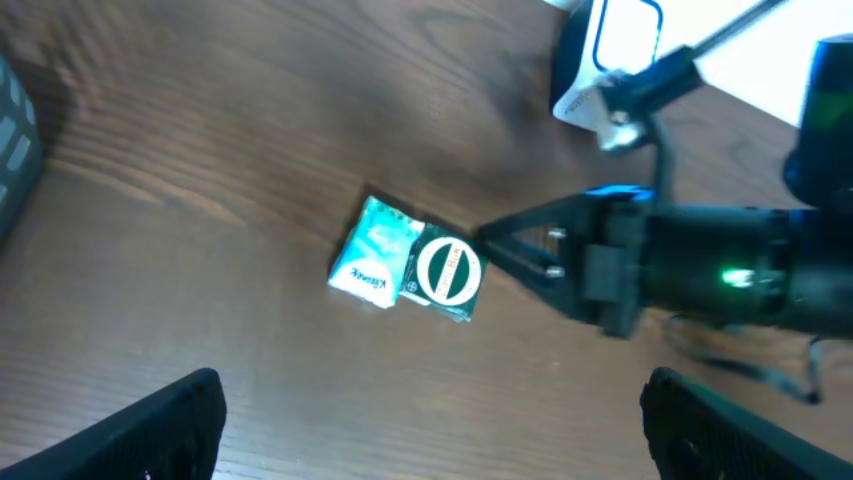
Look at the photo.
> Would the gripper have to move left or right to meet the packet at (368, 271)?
left
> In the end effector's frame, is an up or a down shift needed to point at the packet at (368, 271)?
down
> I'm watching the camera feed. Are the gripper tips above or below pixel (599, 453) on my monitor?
above
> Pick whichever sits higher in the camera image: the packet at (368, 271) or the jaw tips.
the packet at (368, 271)
